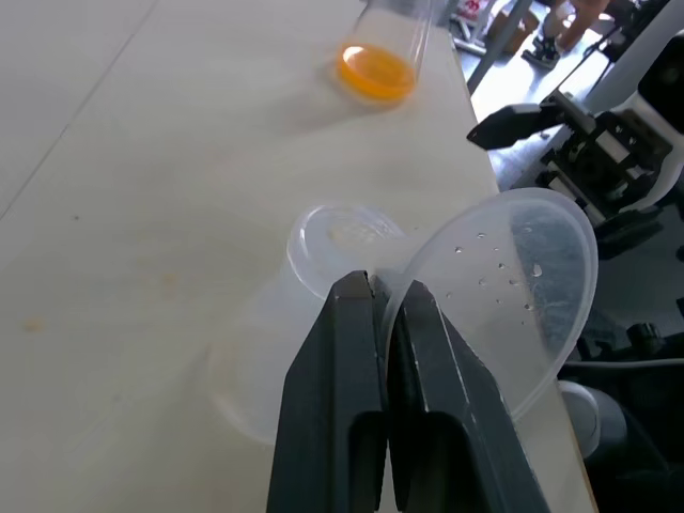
Seen from the camera, of the point at (460,97) and the funnel at (512,289) the further one is the point at (460,97).
From the camera's viewpoint, the closer of the point at (346,68) and the point at (577,231) is the point at (577,231).
Measured from the camera, the point at (372,56) is 47 centimetres away.
